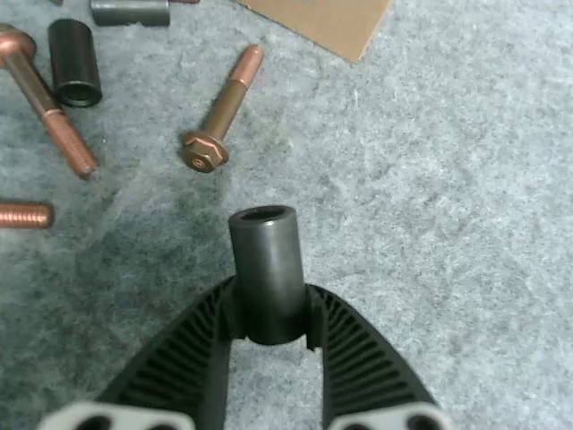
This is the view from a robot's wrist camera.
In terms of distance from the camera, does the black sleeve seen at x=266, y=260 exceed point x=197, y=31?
nope
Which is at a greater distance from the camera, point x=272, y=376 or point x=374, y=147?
point x=374, y=147
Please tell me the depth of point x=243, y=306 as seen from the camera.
0.110 meters
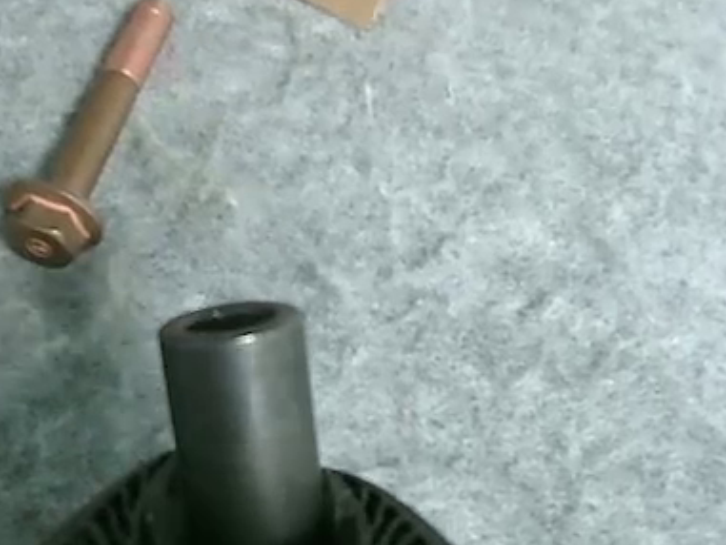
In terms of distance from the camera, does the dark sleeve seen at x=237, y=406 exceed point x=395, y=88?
nope
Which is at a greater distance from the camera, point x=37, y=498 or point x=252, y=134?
point x=252, y=134
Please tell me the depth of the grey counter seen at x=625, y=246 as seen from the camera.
0.221 meters
